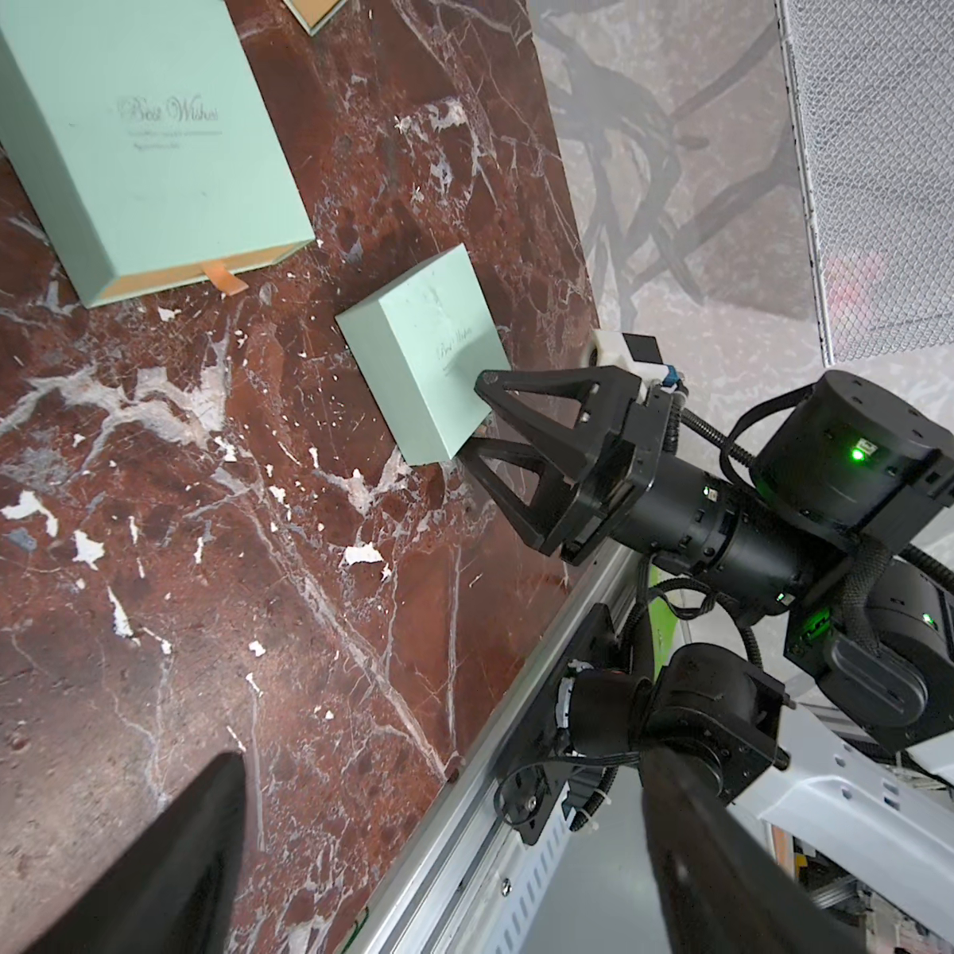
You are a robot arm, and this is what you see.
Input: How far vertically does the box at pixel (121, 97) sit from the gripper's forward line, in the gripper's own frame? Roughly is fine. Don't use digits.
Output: up eleven centimetres
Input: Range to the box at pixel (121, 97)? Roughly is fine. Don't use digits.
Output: eighteen centimetres
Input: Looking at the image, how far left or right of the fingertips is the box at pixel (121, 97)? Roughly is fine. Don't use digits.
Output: left eleven centimetres
